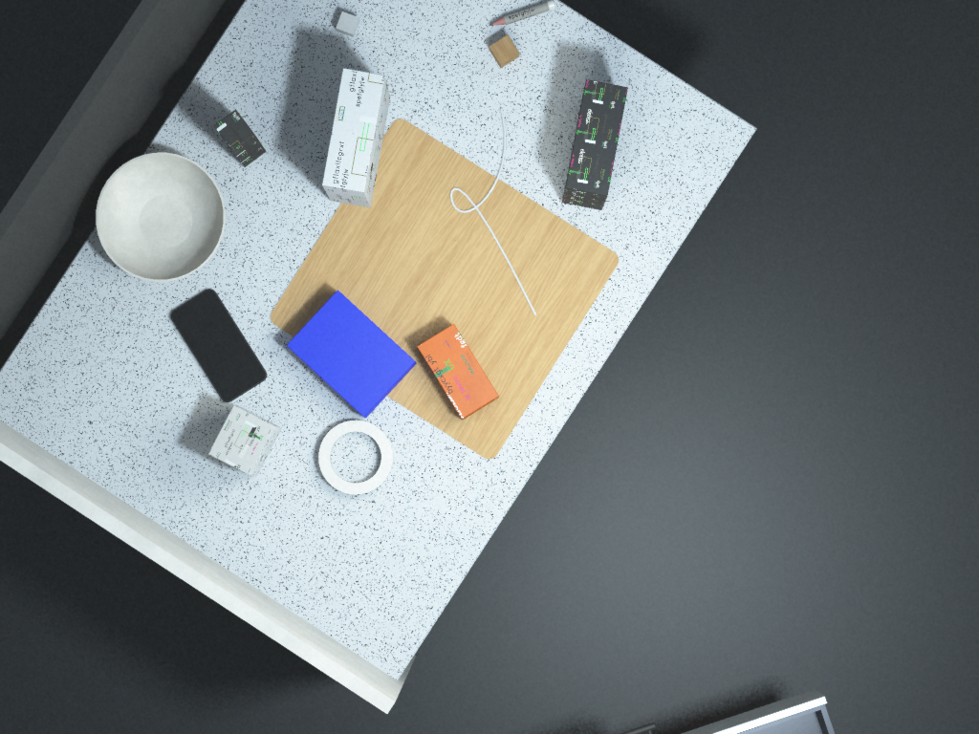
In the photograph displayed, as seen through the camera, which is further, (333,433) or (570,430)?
(570,430)

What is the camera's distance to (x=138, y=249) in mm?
3859

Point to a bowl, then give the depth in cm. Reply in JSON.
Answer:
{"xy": [161, 217], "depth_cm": 386.9}

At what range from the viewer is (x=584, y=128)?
3.686 metres

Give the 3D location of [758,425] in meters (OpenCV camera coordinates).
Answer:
(0.467, 0.102, 4.519)

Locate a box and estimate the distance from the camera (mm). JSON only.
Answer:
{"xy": [240, 138], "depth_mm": 3688}

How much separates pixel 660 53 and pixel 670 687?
110.2 centimetres

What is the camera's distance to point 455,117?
12.730ft

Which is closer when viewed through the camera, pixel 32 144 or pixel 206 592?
pixel 206 592

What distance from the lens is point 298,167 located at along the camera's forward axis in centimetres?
387.7

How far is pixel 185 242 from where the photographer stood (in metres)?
3.867

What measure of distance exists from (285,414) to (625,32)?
1.095 meters

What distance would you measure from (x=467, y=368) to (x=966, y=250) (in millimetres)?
1157

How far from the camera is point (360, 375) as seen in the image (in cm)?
379.8

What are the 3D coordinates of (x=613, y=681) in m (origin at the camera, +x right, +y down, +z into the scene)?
(0.214, 0.544, 4.499)

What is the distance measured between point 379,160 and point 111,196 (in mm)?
398

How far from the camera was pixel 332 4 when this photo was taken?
388.8 cm

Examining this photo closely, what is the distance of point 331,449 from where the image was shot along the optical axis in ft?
12.587

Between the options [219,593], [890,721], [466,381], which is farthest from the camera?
[890,721]
